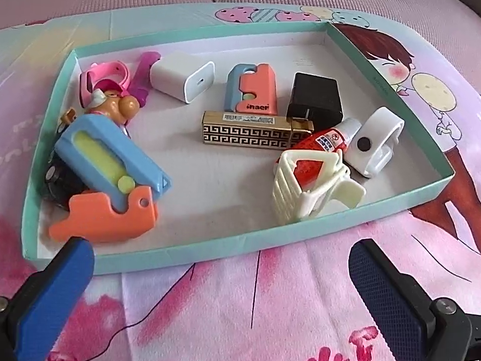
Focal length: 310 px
### Tell me the width of the white charger at (181,74) in the real world. (Unit: meters)
0.055

### Estimate the distance from the camera to the white charger at (181,74). (Unit: meters)
0.249

### From the camera's point of view, is the blue-and-orange toy gun or the pink cartoon bedspread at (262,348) farther away?
blue-and-orange toy gun

### From the blue-and-orange toy gun at (119,210), how far is the white charger at (181,74) (meters)?
0.128

